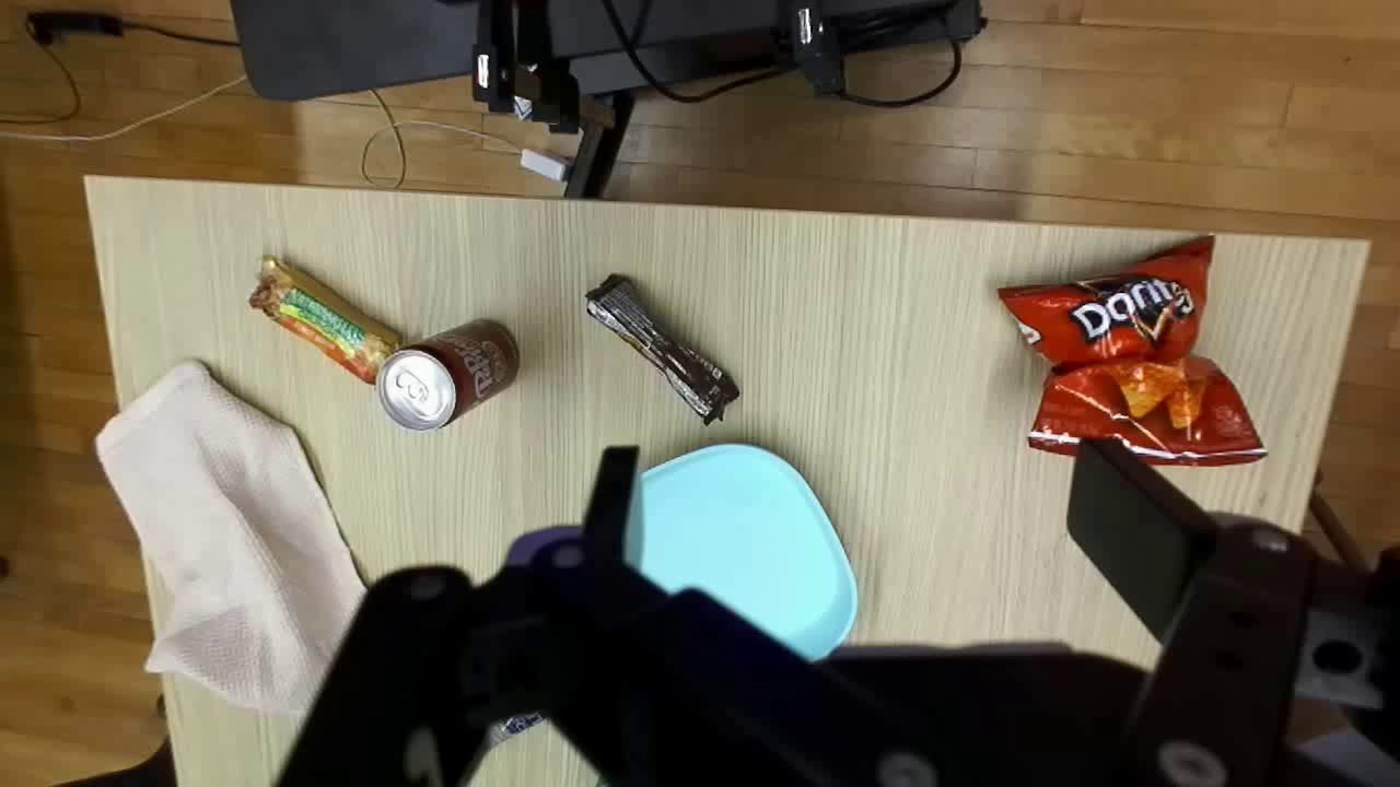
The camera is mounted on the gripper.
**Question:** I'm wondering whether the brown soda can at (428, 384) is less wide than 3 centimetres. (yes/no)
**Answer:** No

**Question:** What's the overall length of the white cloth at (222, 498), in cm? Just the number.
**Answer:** 28.8

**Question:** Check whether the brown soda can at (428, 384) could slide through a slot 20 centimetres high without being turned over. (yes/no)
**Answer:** Yes

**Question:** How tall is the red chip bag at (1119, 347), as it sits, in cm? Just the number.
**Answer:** 7.6

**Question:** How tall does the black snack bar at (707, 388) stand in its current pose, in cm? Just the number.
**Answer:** 3.2

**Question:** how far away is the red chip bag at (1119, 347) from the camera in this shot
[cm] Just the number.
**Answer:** 47.9

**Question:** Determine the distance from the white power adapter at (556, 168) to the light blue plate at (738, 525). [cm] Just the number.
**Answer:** 81.4

